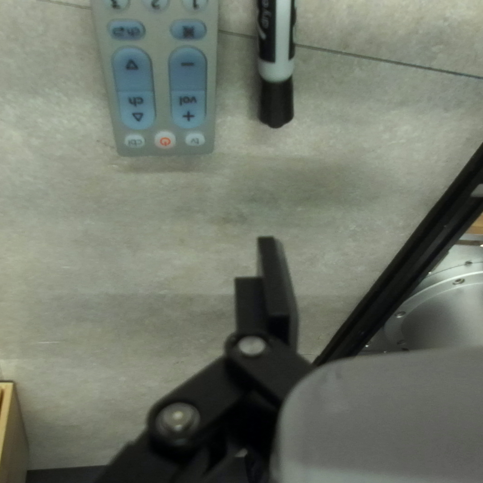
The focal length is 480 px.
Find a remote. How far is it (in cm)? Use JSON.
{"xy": [157, 34], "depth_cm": 18.6}
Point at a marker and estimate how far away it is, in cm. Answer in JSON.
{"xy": [270, 51], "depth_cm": 20.5}
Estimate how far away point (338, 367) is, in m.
0.081
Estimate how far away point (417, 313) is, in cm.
40.2
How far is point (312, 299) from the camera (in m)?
0.394
